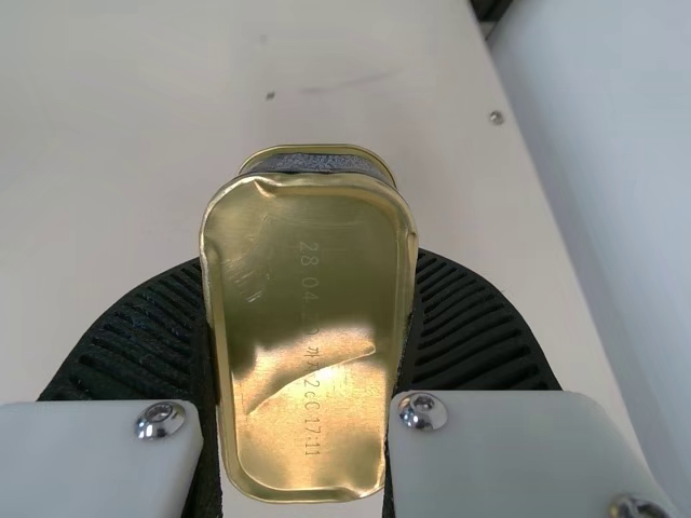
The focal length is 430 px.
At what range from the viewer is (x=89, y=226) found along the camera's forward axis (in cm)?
29.2

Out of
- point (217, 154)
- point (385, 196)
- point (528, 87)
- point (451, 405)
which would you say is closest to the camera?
point (451, 405)

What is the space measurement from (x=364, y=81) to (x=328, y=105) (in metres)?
0.04

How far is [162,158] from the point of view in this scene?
318 mm

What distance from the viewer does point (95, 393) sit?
0.07m

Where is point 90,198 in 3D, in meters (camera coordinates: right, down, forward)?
(-0.181, -0.043, 0.298)

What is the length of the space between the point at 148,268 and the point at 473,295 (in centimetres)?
25.5

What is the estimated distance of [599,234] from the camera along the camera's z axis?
1.267 feet

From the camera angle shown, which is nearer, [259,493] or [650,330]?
[259,493]

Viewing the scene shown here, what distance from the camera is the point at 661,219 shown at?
33.9 cm

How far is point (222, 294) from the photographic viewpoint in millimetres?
93

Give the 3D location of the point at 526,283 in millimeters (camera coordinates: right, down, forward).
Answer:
(150, 21, 352)

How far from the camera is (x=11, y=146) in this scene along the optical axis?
0.30 metres

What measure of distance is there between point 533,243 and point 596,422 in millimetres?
331

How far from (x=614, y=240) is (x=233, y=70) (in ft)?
1.19

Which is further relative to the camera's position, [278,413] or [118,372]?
[278,413]

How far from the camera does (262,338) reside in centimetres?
9.6

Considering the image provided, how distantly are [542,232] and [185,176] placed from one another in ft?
0.99

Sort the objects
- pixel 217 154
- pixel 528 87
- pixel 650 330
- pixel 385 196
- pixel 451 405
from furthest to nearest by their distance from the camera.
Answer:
pixel 528 87 → pixel 650 330 → pixel 217 154 → pixel 385 196 → pixel 451 405

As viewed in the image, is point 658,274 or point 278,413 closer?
point 278,413

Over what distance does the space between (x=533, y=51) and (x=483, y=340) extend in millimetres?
447

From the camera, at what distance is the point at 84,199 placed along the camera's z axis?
0.30 metres

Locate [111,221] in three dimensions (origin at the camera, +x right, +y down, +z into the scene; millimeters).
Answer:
(-165, -26, 296)
